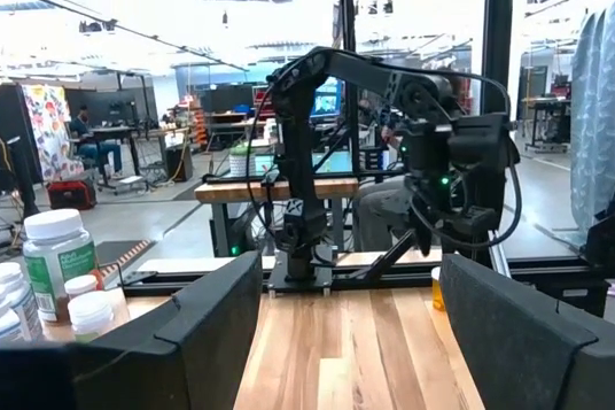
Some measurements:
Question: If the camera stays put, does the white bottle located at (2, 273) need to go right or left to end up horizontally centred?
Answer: right

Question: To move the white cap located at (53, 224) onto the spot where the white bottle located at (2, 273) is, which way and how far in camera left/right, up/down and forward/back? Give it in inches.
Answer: left: 0.6 in / down: 1.7 in / back: 1.7 in

